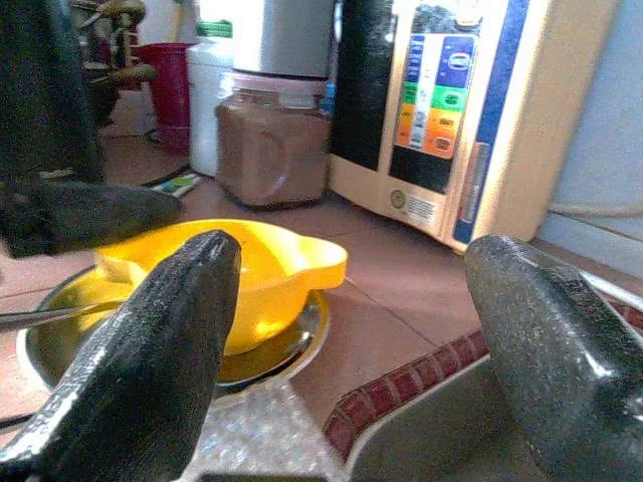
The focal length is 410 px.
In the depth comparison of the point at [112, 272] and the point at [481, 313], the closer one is the point at [481, 313].
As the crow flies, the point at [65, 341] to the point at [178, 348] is 186 millimetres.
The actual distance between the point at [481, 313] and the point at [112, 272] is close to 192 millimetres.
